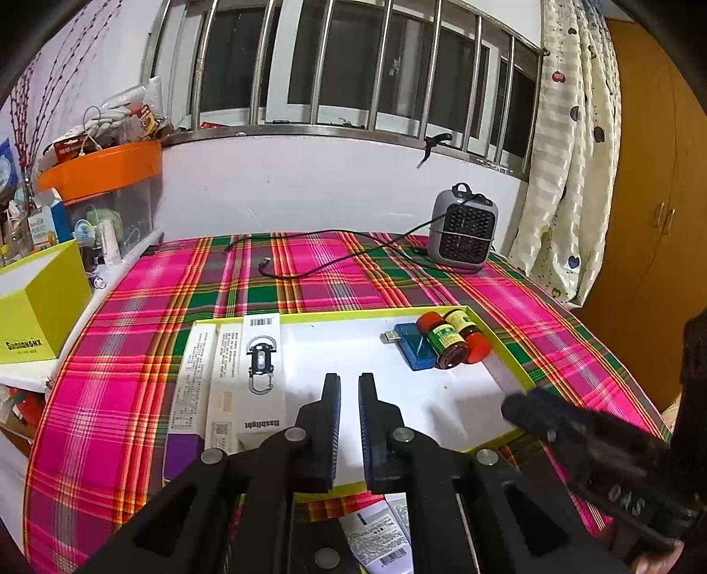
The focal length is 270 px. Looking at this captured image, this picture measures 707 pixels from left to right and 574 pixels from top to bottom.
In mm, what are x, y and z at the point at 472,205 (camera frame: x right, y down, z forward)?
(200, -172, 389)

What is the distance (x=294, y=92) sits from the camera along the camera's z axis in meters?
0.504

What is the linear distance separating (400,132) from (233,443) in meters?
0.778

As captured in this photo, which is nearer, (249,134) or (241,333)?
(241,333)

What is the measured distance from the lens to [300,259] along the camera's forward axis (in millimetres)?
411

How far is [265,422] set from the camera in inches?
5.33

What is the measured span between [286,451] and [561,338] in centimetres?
41.1

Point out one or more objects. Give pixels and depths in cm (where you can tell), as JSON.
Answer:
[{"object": "orange-lidded bin", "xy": [102, 171]}, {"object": "lime box", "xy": [35, 300]}, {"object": "grey fan heater", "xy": [465, 229], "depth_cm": 41.0}]

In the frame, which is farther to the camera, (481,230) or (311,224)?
(311,224)

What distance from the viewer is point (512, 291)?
1.365 ft

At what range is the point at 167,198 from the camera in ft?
1.646

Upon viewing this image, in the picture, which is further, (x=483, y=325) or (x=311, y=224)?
(x=311, y=224)

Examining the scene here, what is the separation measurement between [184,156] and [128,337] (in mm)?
474

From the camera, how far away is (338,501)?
5.50 inches

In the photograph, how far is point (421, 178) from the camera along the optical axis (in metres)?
0.636

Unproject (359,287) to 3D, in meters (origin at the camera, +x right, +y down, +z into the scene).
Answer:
(0.012, -0.031, 0.359)

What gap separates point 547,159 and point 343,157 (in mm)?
616

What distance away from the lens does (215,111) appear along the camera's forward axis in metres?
0.496
